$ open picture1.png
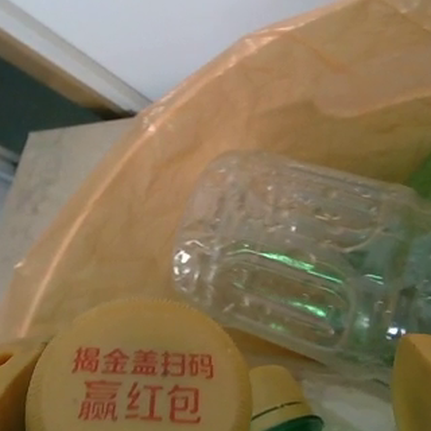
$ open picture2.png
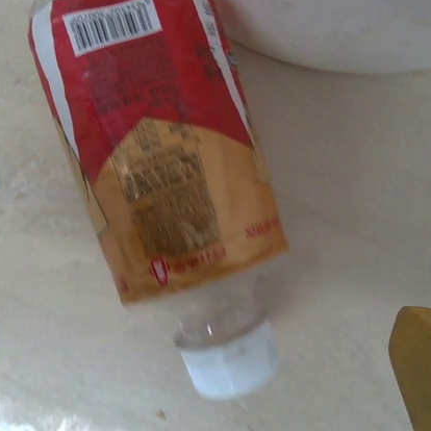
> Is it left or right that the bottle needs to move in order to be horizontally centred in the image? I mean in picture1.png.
left
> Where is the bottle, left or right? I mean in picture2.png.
left
